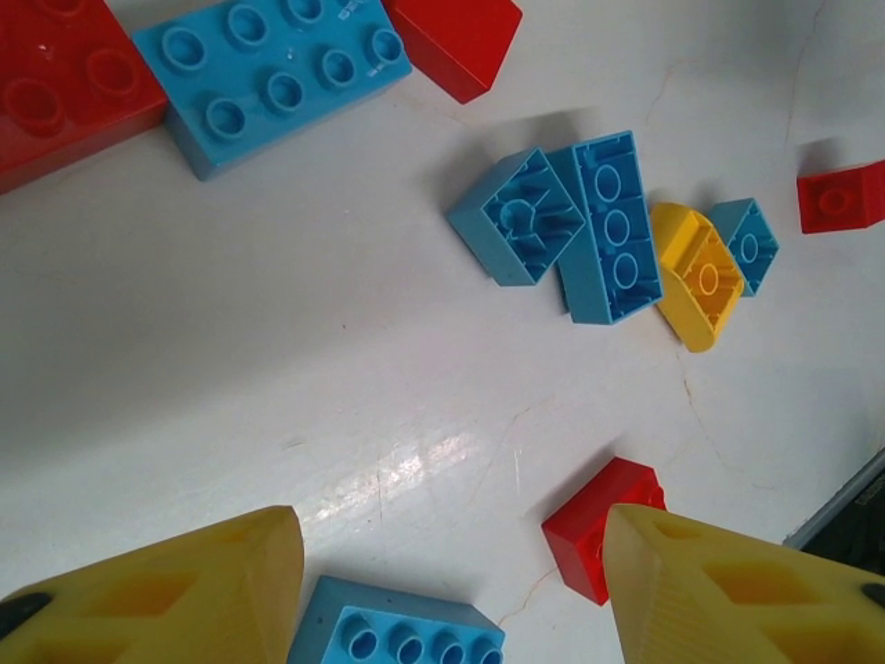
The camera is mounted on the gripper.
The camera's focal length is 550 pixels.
Which horizontal direction must the blue lego at x=610, y=275 itself travel to be centred in the picture?
(A) left
(B) right
-> (A) left
in the photo, does the broad blue brick at x=253, y=69 have to go down or up to get to the blue lego at x=610, y=275?
(A) down
(B) up
-> (A) down
The broad blue brick at x=253, y=69: which way does the blue lego at x=610, y=275 have to move to get there, right or left?
(A) right
(B) left
-> (B) left
